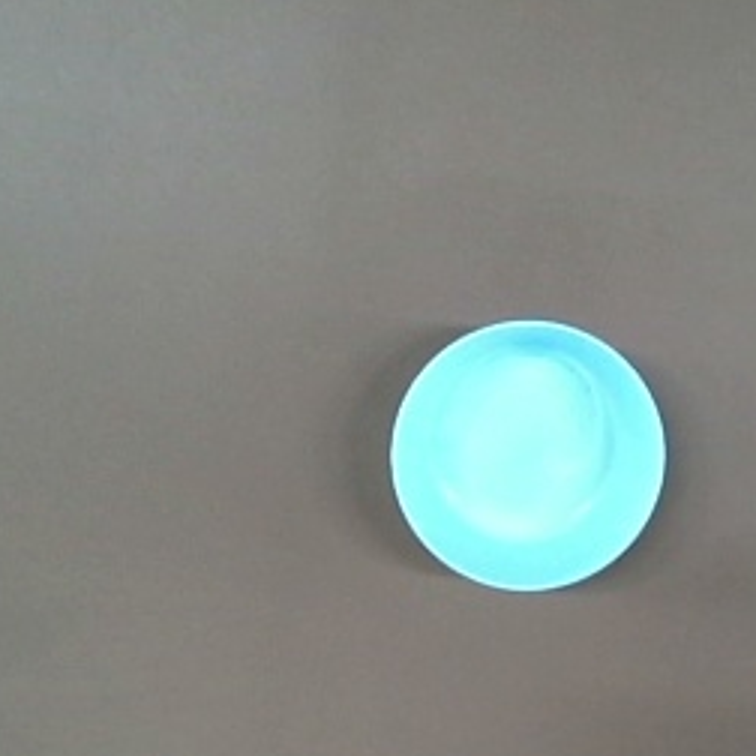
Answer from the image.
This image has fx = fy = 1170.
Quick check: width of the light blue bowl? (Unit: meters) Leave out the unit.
0.121
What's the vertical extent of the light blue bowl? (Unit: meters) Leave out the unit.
0.029
